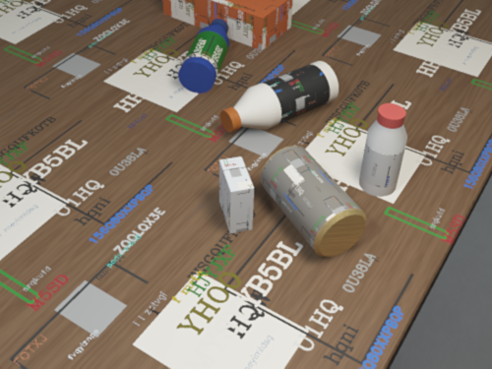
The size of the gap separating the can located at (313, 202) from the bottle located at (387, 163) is 5.2 cm.
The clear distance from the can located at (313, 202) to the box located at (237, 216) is 2.2 cm.
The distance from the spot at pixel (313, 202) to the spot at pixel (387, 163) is 11.6 cm.
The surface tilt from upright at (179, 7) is 0°.
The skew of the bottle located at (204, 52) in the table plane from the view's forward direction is 10°.
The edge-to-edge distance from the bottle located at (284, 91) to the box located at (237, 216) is 9.8 cm.
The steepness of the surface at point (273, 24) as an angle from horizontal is 90°.
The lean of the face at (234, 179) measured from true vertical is 90°.
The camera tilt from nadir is 47°.
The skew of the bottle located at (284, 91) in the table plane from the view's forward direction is 54°.
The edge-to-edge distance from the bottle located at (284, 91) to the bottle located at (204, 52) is 6.1 cm.
